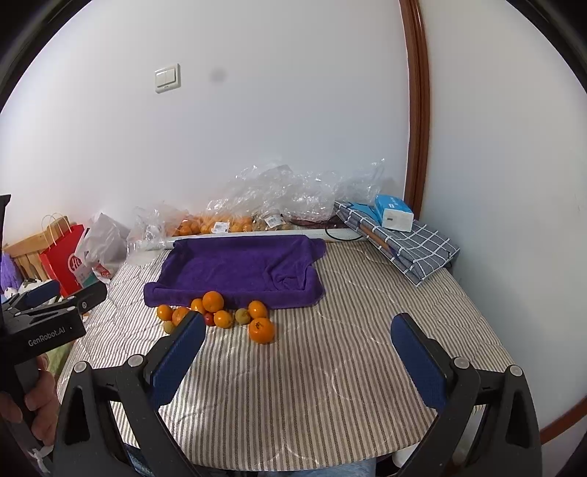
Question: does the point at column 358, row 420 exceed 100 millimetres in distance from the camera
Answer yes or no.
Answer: Yes.

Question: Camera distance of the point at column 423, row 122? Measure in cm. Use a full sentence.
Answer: Looking through the camera, the point at column 423, row 122 is about 57 centimetres away.

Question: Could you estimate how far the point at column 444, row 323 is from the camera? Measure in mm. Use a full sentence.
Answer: The point at column 444, row 323 lies at roughly 351 millimetres from the camera.

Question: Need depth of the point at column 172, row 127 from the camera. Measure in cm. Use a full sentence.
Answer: The point at column 172, row 127 lies at roughly 56 centimetres from the camera.

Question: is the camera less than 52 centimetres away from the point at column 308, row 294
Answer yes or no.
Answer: Yes.

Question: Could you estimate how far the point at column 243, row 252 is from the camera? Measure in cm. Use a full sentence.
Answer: The point at column 243, row 252 is at a depth of 56 centimetres.

